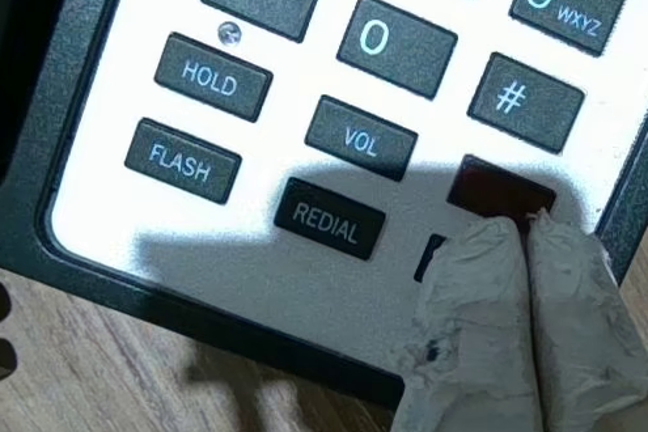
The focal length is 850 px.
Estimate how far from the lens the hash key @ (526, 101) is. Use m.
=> That's 0.121 m.
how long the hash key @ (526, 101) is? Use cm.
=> Maybe 1.5 cm.
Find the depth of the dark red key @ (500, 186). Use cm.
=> Depth: 12.3 cm.
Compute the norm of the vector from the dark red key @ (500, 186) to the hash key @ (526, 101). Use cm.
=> Best guess: 1.3 cm.
